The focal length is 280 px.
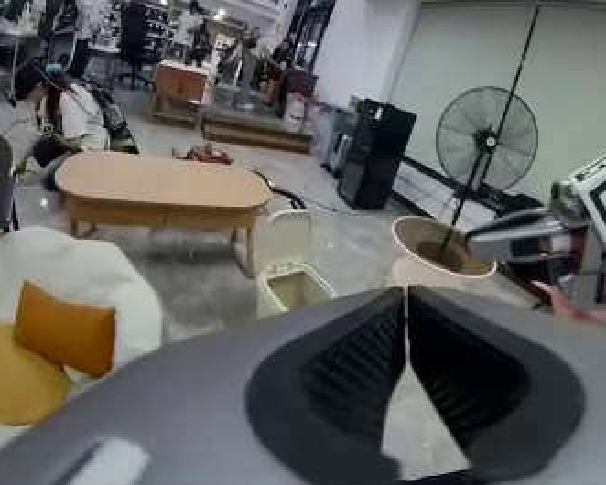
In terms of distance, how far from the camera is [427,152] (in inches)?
112.39

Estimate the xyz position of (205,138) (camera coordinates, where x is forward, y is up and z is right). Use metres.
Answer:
(3.362, 1.212, -1.254)

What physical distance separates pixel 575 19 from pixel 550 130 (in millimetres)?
1109

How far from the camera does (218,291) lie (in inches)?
57.02

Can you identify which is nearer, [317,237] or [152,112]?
[317,237]

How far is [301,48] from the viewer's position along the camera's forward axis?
575.3 cm

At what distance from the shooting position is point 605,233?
0.153m

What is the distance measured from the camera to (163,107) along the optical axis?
11.071ft

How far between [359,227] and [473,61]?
2.163 metres

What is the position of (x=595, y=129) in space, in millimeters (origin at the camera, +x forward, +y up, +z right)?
(1224, 735, 2228)

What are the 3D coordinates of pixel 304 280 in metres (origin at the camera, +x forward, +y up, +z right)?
(1.119, -0.147, 0.005)

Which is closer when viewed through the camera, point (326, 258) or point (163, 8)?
point (326, 258)

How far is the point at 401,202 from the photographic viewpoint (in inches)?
116.95

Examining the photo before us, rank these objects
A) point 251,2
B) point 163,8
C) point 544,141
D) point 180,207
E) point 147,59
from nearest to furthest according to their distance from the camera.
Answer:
1. point 180,207
2. point 544,141
3. point 147,59
4. point 163,8
5. point 251,2

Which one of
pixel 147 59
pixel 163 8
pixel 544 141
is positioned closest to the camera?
pixel 544 141

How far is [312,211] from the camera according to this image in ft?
7.847

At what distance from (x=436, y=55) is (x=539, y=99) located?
146.5 cm

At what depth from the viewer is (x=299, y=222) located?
3.324 feet

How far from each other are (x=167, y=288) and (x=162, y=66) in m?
2.860

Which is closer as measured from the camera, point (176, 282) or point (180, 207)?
point (180, 207)

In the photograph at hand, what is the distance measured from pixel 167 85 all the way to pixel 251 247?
2788 mm

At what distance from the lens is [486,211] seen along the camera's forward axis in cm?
210.2

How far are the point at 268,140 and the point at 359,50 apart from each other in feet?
6.695
